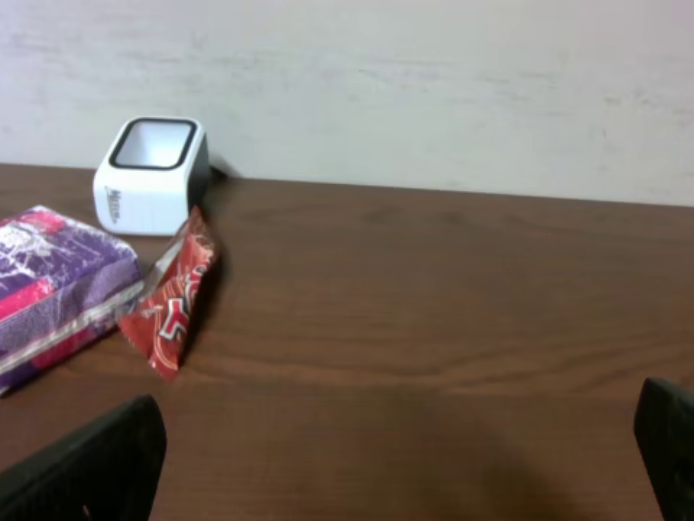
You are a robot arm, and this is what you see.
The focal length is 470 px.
Q1. Distance between end-effector fingertips and the snack packet near (153, 326) in centimetres?
A1. 27.4

Q2. How far forward, along the gripper's axis, is the purple packet near (35, 277) from the tips of the jaws in centimetres?
A2. 19.7

Q3. How far sideways must you move the gripper to be aligned with the purple packet near (35, 277) in centimetres?
A3. 23.2 left

